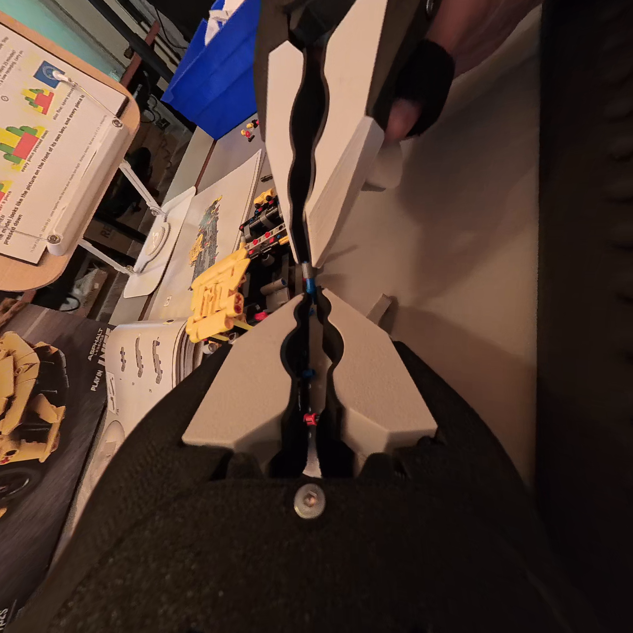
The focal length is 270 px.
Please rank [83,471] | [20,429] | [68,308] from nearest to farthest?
[20,429], [83,471], [68,308]

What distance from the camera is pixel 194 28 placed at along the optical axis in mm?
974

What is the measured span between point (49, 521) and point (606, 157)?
1.989ft

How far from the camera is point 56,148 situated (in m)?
0.35

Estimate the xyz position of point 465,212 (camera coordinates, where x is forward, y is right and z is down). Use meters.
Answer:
(0.167, 0.093, -0.065)

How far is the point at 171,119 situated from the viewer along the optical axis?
3.13 metres

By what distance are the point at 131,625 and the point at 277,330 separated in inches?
2.94

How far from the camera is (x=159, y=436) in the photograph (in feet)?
0.21

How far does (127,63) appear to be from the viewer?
10.781ft

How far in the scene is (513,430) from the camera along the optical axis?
0.386 ft

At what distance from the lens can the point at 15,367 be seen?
13.12 inches

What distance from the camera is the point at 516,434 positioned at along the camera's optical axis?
0.384ft

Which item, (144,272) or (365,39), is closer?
(365,39)

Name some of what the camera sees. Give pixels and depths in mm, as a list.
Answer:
- blue bin (219,78): 404 mm
- small blue pin (310,285): 136 mm

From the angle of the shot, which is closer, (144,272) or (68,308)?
(144,272)

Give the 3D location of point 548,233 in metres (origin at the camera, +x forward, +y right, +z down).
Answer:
(0.126, 0.110, -0.039)

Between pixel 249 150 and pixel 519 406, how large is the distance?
46.4 centimetres

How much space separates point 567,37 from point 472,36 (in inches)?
2.87
